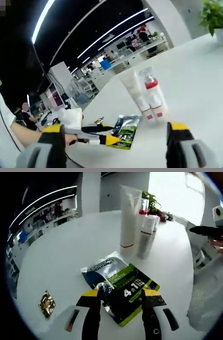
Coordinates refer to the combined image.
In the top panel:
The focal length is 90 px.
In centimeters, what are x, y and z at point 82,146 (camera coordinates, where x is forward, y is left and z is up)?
(33.5, 13.8, -29.0)

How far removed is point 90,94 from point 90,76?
784mm

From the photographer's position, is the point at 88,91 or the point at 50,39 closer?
the point at 50,39

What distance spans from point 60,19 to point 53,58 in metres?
2.415

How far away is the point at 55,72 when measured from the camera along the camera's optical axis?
4025mm

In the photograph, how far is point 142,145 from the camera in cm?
20.5

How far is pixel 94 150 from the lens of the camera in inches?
11.05

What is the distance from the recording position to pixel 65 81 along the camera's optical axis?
4.247 m

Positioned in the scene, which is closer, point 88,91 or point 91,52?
point 88,91

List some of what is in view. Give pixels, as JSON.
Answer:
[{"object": "potted plant", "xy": [215, 13]}]

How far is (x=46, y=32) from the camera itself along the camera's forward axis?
1852 mm

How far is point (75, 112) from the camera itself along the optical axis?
238mm

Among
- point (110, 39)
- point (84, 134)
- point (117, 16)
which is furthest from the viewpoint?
point (110, 39)

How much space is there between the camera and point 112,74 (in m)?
3.020

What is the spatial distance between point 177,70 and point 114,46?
208.25 inches

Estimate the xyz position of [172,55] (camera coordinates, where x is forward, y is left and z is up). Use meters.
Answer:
(0.650, -0.546, 0.254)

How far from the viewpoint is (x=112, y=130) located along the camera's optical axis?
0.341m

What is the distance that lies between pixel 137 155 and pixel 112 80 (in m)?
0.977
